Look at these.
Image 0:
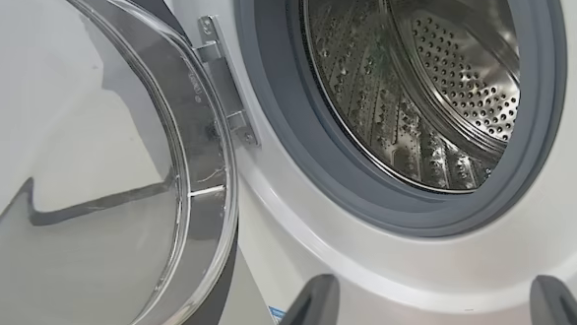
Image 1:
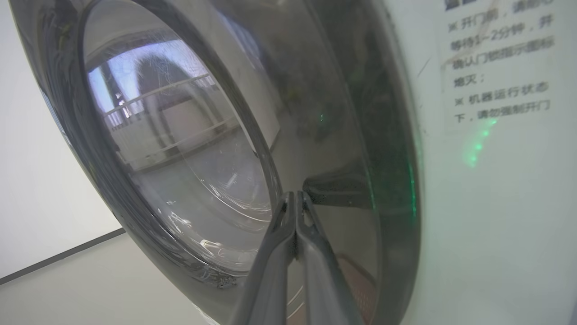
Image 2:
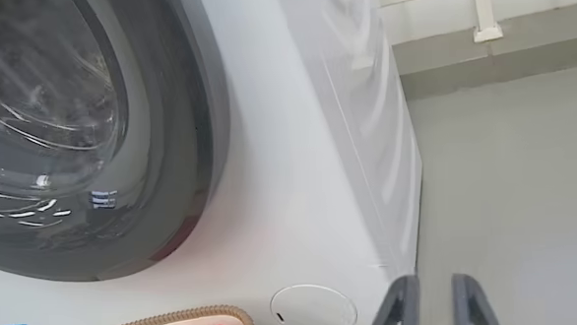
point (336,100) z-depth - 462 millimetres
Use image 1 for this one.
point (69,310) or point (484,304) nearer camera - point (484,304)
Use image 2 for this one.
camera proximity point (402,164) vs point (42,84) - point (42,84)
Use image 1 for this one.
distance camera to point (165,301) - 688 millimetres
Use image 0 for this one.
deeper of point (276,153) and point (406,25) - point (406,25)
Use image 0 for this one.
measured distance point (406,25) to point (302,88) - 241 millimetres
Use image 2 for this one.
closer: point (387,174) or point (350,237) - point (350,237)
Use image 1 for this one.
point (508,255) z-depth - 73 millimetres
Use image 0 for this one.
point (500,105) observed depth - 652 millimetres
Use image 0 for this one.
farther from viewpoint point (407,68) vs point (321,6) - point (407,68)
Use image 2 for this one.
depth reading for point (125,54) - 407 millimetres
